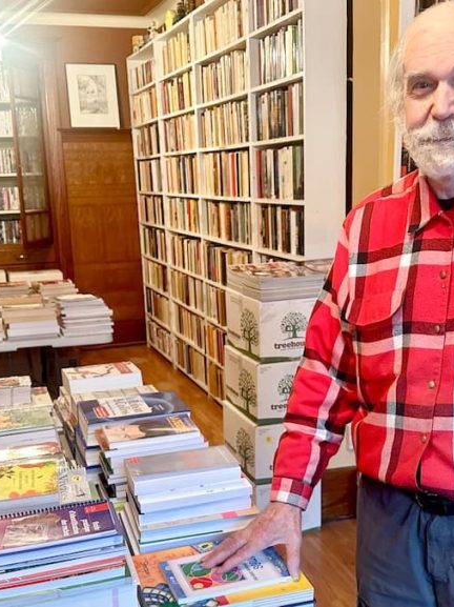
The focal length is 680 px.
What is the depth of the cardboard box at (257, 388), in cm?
268.8
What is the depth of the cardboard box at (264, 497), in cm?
278.7
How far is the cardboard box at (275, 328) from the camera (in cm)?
264.8
